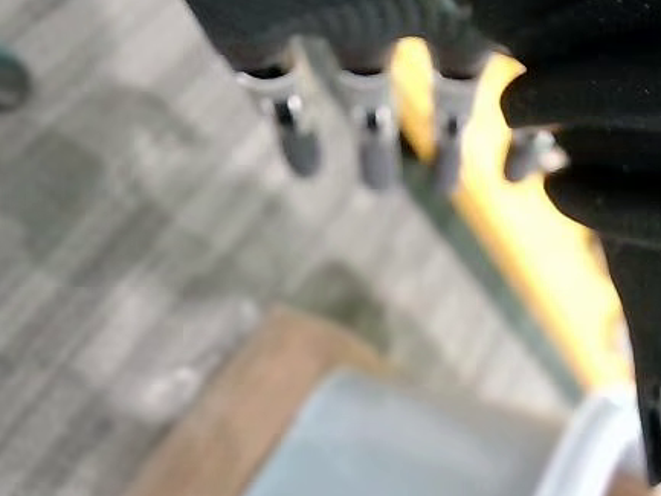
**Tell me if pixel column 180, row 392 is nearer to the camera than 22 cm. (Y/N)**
N

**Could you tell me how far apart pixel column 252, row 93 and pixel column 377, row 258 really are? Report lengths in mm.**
574 mm

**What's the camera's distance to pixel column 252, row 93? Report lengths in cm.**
13 cm

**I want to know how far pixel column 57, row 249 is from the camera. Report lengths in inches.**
19 in

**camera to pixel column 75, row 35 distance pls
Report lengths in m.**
0.49 m

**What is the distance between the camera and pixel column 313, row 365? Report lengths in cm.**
46 cm

